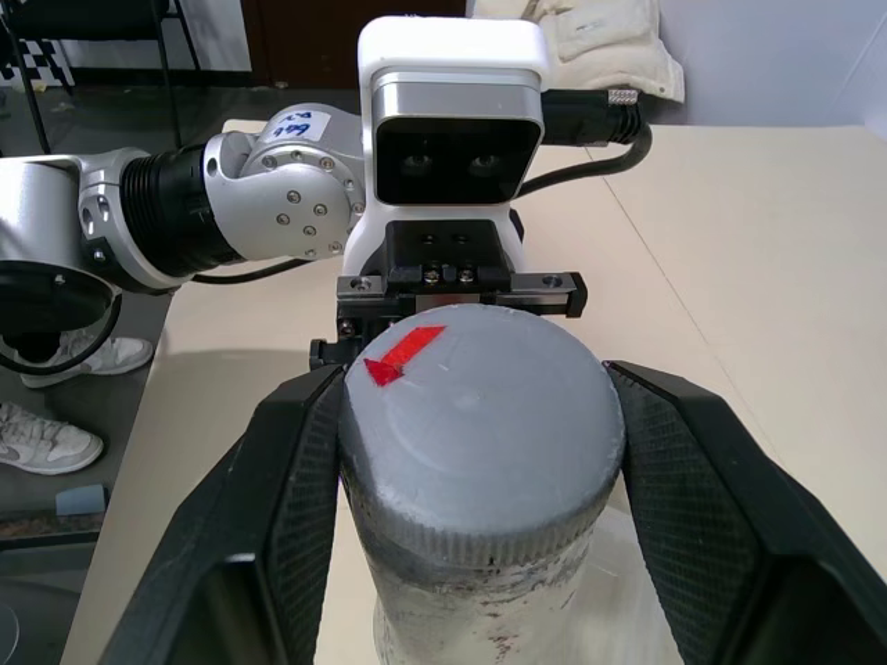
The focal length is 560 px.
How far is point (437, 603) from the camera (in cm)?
8.9
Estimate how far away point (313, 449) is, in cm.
7.5
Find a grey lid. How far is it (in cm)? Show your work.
Location: (485, 456)
Edge pixels: (341, 435), (622, 435)
Size in the image = 622 - 341 = 281 px
Actual size ~ 4.4 cm
Distance = focal length * actual size / size in the image = 560 * 4.4 / 281 = 8.8 cm
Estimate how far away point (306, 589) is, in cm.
7.0
